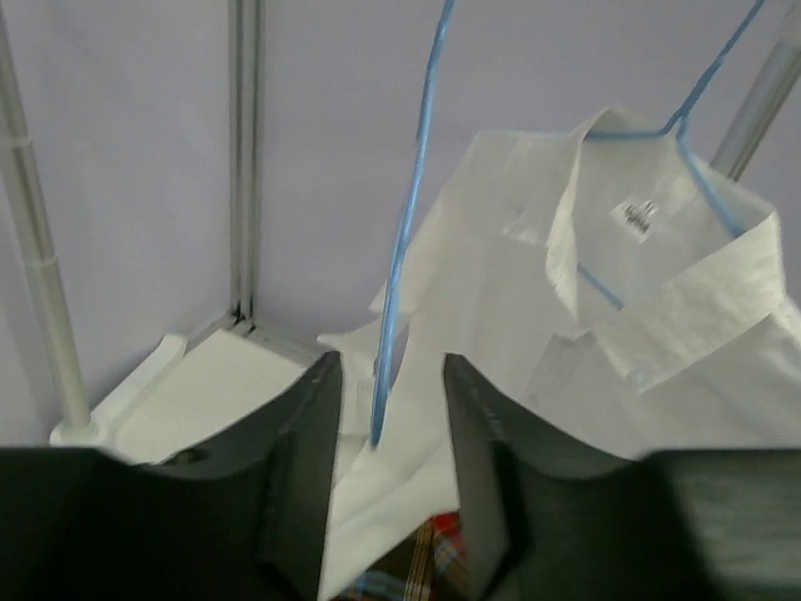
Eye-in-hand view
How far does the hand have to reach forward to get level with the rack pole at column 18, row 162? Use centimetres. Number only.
22.3

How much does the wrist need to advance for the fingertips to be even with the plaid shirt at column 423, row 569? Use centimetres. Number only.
2.9

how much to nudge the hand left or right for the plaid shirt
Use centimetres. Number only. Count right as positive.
2.2

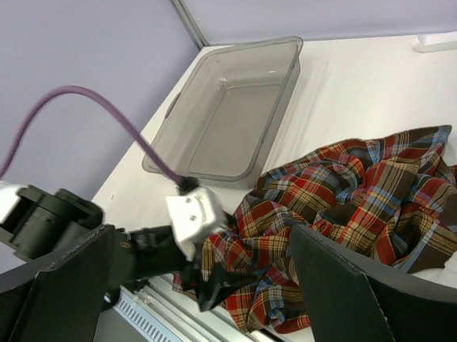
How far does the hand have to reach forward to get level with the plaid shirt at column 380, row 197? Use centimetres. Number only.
15.9

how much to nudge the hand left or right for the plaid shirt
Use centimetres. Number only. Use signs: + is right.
22.5

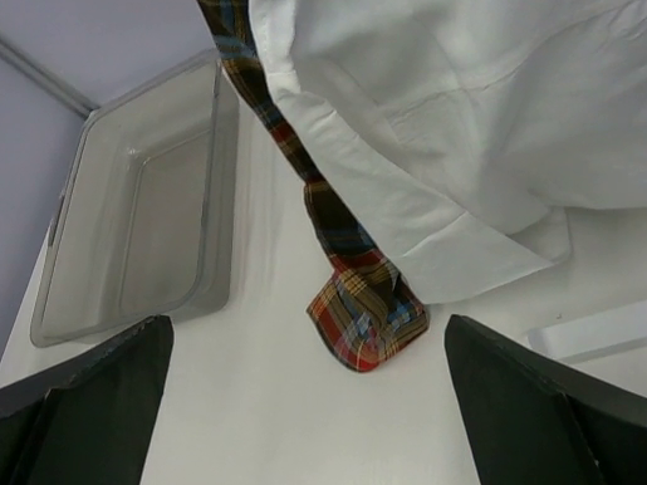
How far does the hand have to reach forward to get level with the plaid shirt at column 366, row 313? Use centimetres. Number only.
16.4

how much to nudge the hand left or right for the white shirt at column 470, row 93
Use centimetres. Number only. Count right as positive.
7.4

